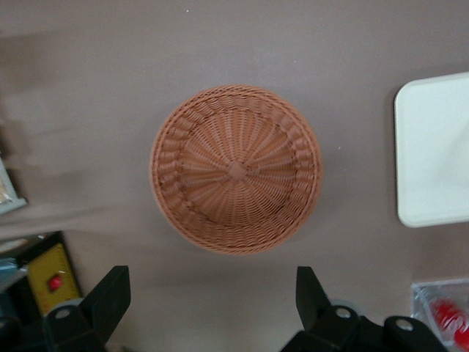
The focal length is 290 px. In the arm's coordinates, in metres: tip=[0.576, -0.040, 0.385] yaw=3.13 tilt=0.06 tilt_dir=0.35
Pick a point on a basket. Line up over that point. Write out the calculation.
Basket: pixel (236, 169)
Going straight down, the gripper lands at: (240, 170)
Offset right in the image ~ -0.007 m
Offset up in the image ~ 0.003 m
Image right, in the arm's axes = (cos(yaw), sin(yaw)) = (cos(3.13), sin(3.13)) = (-1.000, 0.012)
Image up, in the arm's axes = (-sin(yaw), cos(yaw)) = (-0.012, -1.000)
Move = offset right * image right + offset up * image up = -0.007 * (-1.000, 0.012) + 0.003 * (-0.012, -1.000) = (0.007, -0.003) m
Goal = tip + move = (0.576, -0.040) + (0.007, -0.003) = (0.583, -0.043) m
Length of the move = sqrt(0.007**2 + (-0.003)**2) = 0.008 m
Already lined up (within 0.02 m)? 0.008 < 0.02, so yes
